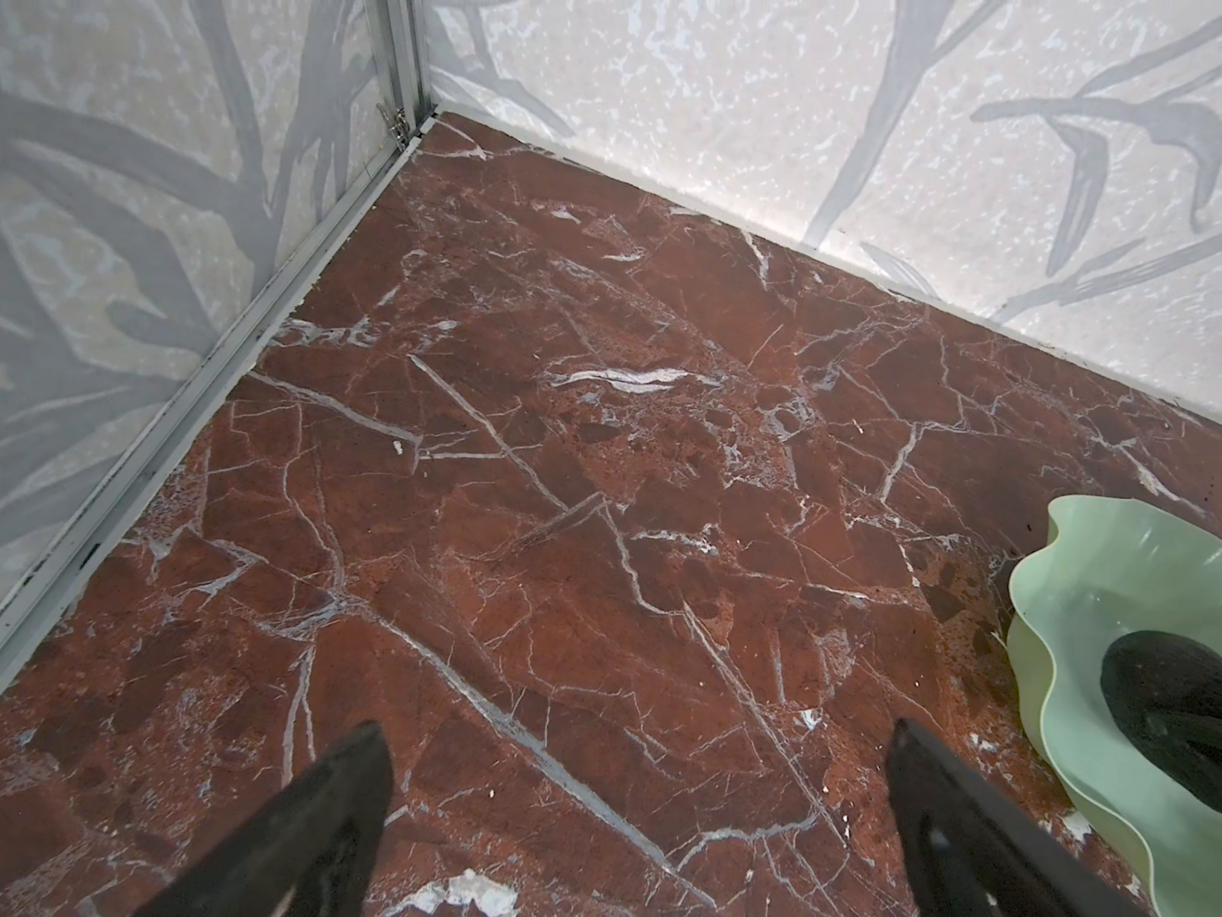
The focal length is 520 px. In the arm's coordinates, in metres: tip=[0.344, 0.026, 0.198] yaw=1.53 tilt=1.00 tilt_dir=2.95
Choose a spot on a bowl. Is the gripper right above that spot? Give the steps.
Bowl: pixel (1073, 605)
Spot straight below the gripper: (544, 763)
Gap right in the picture: about 0.357 m
Gap up in the picture: about 0.088 m
Picture right, in the arm's axes = (cos(yaw), sin(yaw)) = (cos(1.53), sin(1.53)) = (0.041, 0.999)
Picture up, in the arm's axes = (-sin(yaw), cos(yaw)) = (-0.999, 0.041)
Move = gap right * picture right + gap up * picture up = 0.357 * (0.041, 0.999) + 0.088 * (-0.999, 0.041) = (-0.073, 0.360) m
Target = tip + move = (0.344, 0.026) + (-0.073, 0.360) = (0.271, 0.386) m
Length of the move = sqrt((-0.073)^2 + 0.360^2) = 0.367 m
Lined up (within 0.02 m)? 0.367 >= 0.02, so no
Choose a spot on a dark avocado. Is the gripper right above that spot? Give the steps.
Dark avocado: pixel (1159, 675)
Spot straight below the gripper: (544, 763)
Gap right in the picture: about 0.326 m
Gap up in the picture: about 0.037 m
Picture right, in the arm's axes = (cos(yaw), sin(yaw)) = (cos(1.53), sin(1.53)) = (0.041, 0.999)
Picture up, in the arm's axes = (-sin(yaw), cos(yaw)) = (-0.999, 0.041)
Move = gap right * picture right + gap up * picture up = 0.326 * (0.041, 0.999) + 0.037 * (-0.999, 0.041) = (-0.024, 0.327) m
Target = tip + move = (0.344, 0.026) + (-0.024, 0.327) = (0.320, 0.353) m
Length of the move = sqrt((-0.024)^2 + 0.327^2) = 0.328 m
Lined up (within 0.02 m)? 0.328 >= 0.02, so no
